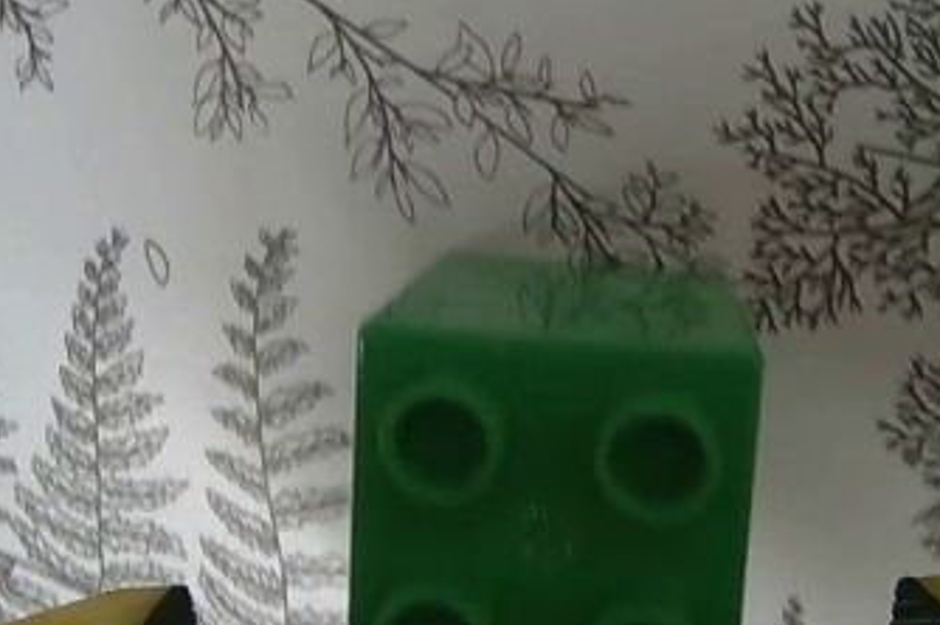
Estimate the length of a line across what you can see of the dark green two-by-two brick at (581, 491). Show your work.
Actual size ≈ 3.0 cm
Edges: (352, 472), (750, 506)
Size in pixels = √((750 − 352)² + (506 − 472)²) = 399 px
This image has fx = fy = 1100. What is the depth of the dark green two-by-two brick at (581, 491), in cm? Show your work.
Distance = focal length × actual size / size in pixels = 1100 × 3.0 / 399 = 8.3 cm
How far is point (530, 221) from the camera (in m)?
0.12
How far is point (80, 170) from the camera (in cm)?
12.6
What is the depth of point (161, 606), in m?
0.09
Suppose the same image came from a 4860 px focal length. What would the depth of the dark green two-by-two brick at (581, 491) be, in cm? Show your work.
Distance = focal length × actual size / size in pixels = 4860 × 3.0 / 399 = 36.5 cm
